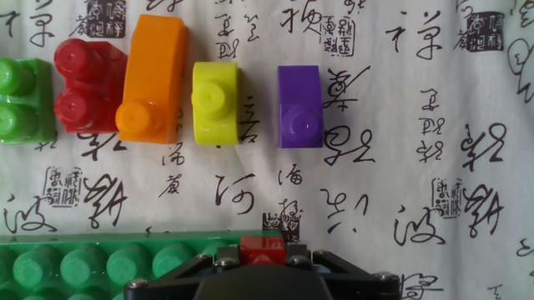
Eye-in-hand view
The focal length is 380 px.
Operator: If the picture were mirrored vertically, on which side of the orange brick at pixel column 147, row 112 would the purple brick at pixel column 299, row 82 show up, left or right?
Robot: right
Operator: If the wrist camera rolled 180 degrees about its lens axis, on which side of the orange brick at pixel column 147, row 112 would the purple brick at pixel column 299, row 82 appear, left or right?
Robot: left
